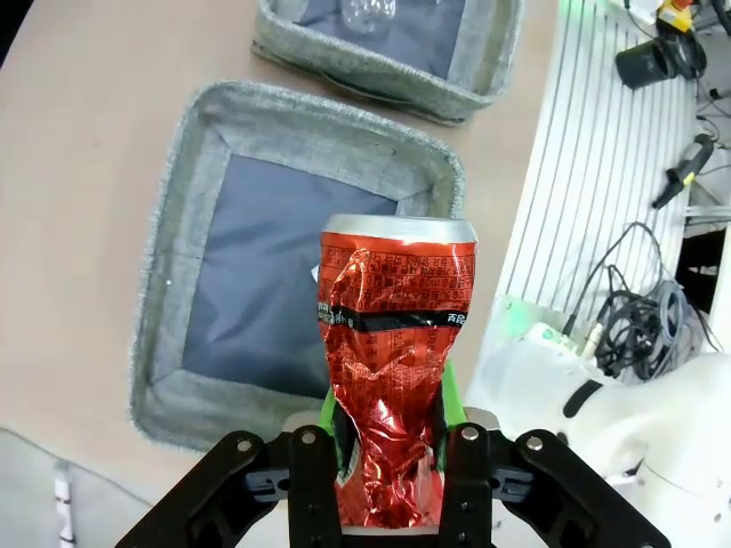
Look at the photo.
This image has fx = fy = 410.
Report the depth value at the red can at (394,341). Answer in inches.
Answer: About 4.7 inches
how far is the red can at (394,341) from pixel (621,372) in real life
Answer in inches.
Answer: About 28.6 inches
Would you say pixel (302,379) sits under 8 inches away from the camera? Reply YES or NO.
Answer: NO
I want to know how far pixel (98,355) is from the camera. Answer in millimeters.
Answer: About 340 millimeters
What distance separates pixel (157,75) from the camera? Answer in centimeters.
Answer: About 32.3 centimeters
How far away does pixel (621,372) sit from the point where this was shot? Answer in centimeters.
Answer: About 65.9 centimeters
